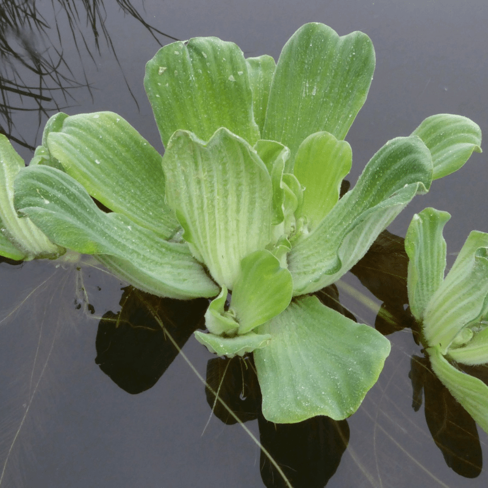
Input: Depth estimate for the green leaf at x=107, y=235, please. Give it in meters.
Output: Around 0.362 m
